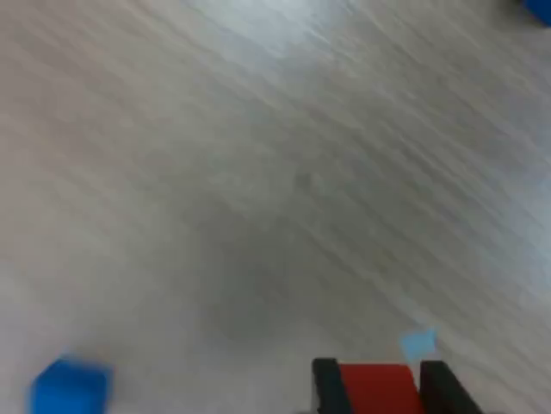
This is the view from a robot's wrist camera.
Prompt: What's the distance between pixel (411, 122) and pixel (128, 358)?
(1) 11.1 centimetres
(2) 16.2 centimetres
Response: (2) 16.2 centimetres

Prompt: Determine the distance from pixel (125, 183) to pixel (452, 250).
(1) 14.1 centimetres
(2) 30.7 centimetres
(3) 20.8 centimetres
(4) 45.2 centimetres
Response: (1) 14.1 centimetres

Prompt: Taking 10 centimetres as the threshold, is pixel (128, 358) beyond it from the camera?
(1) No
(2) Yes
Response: (2) Yes

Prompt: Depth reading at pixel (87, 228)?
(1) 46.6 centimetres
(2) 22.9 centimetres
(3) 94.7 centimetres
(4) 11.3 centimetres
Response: (2) 22.9 centimetres

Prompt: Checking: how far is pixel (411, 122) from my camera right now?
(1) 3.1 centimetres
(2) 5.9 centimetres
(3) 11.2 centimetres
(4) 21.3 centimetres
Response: (4) 21.3 centimetres

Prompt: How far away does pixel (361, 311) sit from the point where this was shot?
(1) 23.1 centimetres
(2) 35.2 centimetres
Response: (1) 23.1 centimetres

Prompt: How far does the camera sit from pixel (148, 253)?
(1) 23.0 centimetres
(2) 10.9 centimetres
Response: (1) 23.0 centimetres

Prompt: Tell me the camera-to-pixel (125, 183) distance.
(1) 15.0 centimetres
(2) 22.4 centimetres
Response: (2) 22.4 centimetres

